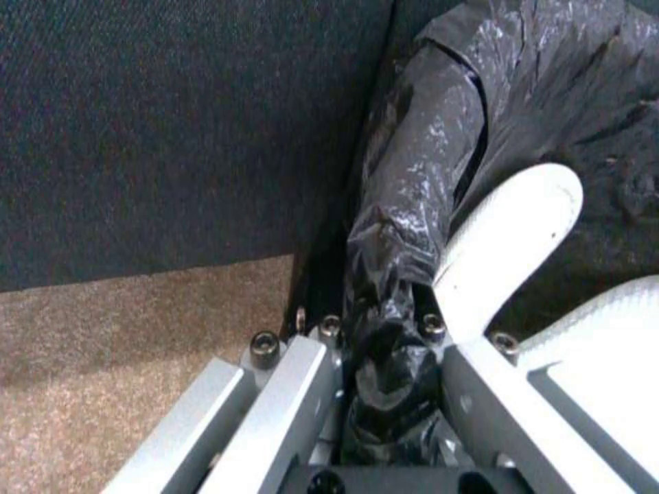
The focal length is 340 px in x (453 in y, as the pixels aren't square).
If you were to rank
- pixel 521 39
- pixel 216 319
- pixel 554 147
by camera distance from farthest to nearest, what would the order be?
pixel 216 319, pixel 554 147, pixel 521 39

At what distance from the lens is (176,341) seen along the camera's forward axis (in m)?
0.402

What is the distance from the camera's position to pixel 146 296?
0.411 meters

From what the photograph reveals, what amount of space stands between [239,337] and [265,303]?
0.047m

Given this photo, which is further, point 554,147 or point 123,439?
point 123,439

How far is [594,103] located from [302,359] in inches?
6.55

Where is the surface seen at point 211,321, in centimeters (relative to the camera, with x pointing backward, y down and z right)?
(-42.1, 7.3, -14.9)

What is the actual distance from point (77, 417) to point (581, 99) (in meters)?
0.466

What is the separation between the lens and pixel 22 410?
0.341m

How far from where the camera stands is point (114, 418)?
35.8cm

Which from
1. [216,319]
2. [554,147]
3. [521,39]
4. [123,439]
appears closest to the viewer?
[521,39]

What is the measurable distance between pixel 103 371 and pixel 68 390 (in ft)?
0.110

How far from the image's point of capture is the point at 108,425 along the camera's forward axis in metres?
0.354

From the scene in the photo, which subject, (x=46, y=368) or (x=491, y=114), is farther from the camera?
(x=46, y=368)

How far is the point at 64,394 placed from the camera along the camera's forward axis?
354 millimetres

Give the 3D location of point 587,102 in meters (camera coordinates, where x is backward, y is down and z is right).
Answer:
(-0.158, -0.049, 0.120)

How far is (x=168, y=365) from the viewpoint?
39.0 centimetres

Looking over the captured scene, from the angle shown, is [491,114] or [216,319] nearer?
[491,114]

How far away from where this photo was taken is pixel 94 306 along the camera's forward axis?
1.286 feet

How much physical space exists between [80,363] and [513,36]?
449 millimetres

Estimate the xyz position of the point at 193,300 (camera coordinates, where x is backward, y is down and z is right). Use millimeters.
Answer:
(-425, 54, -172)

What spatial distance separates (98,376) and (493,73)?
1.401 ft

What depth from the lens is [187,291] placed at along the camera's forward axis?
1.398 feet
